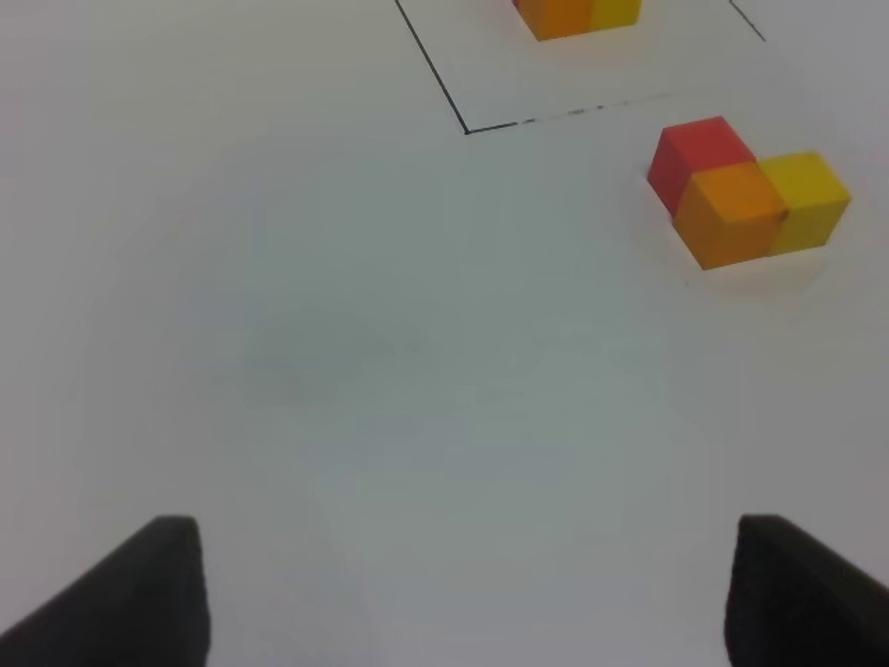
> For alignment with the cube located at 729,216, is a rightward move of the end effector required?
yep
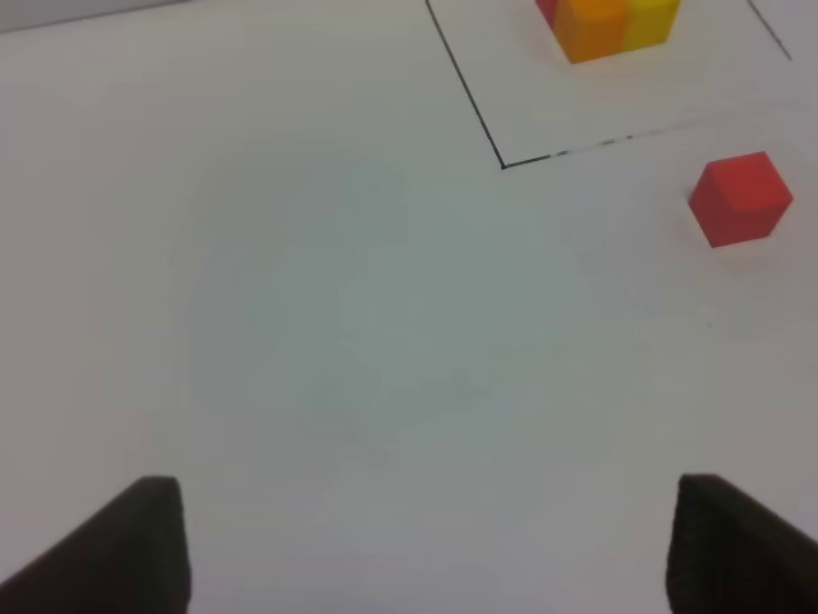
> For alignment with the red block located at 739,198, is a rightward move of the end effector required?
yep
